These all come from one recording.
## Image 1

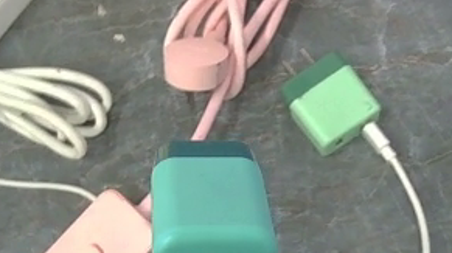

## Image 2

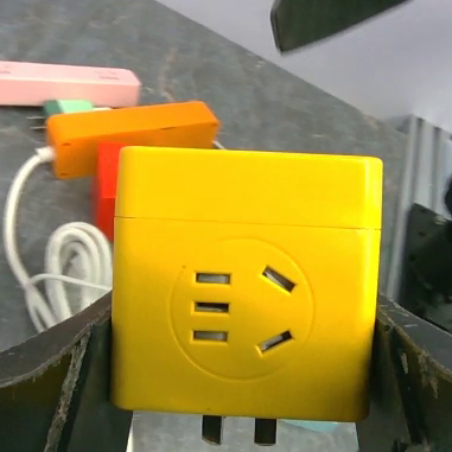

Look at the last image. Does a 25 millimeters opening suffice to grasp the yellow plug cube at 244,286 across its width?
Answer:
No
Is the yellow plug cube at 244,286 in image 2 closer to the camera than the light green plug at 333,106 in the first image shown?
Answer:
Yes
